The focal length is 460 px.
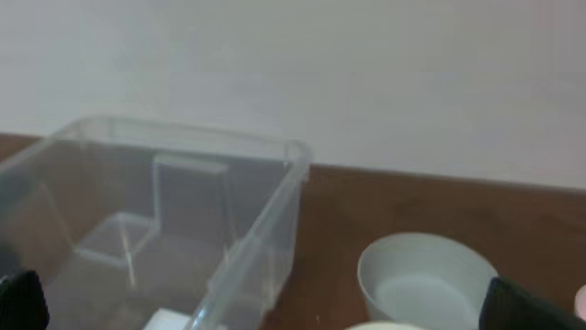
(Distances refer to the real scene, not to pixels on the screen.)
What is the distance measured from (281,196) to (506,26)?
1.160 ft

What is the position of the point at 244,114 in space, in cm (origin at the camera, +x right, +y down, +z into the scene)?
(-7.1, -7.2, 65.5)

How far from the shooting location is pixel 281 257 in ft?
1.385

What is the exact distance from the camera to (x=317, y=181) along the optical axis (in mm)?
627

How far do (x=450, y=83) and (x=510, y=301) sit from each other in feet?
1.712

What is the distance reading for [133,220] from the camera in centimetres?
53.5

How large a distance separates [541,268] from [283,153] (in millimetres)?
281

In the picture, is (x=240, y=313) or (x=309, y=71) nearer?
(x=240, y=313)

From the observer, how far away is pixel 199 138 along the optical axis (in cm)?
46.4

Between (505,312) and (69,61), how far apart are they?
0.724m

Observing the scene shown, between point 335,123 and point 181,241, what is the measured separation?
0.863 ft

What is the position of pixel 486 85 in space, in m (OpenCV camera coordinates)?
(0.232, -0.096, 0.564)

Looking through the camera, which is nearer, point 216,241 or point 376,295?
point 376,295

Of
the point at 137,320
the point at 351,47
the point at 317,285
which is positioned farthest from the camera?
the point at 351,47

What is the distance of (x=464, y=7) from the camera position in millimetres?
525

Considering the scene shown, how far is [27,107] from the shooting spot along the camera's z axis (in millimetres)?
743

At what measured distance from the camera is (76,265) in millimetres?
471

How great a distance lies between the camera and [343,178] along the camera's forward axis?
0.634m

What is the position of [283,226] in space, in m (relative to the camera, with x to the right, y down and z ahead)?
(-0.009, 0.054, 0.412)

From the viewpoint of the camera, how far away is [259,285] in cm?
38.4

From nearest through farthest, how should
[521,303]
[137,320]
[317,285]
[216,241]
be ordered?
1. [521,303]
2. [137,320]
3. [317,285]
4. [216,241]

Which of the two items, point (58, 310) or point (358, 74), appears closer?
point (58, 310)

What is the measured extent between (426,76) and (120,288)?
42.6 cm
